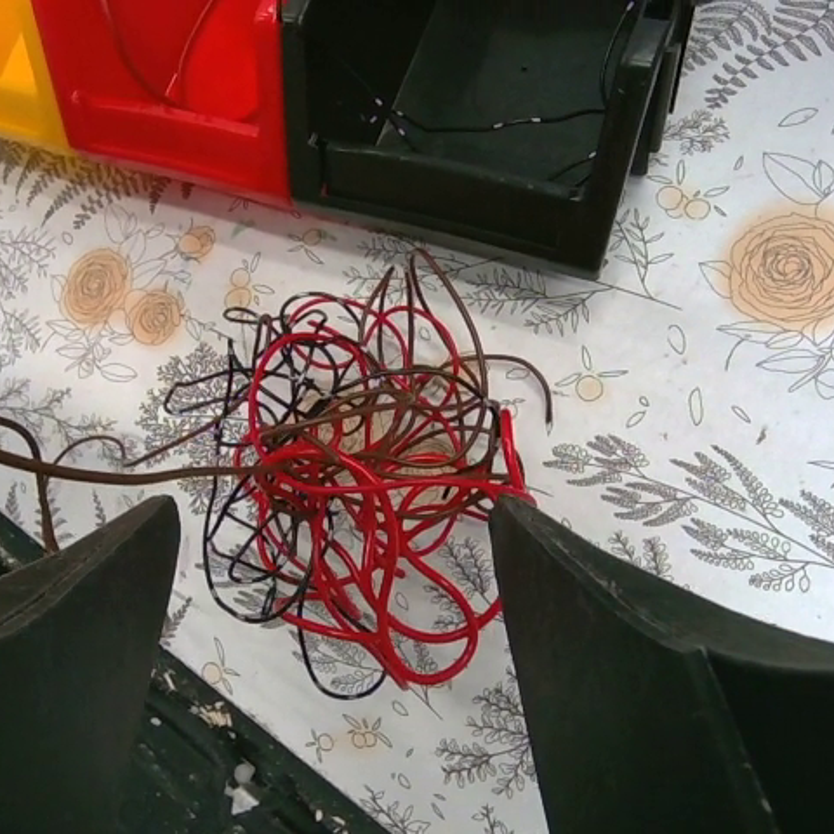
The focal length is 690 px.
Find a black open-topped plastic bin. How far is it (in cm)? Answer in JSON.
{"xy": [376, 68], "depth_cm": 26.9}
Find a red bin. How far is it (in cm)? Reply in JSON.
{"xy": [167, 87], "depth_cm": 33.7}
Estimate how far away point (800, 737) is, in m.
0.051
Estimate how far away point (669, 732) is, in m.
0.069
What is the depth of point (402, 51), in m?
0.282
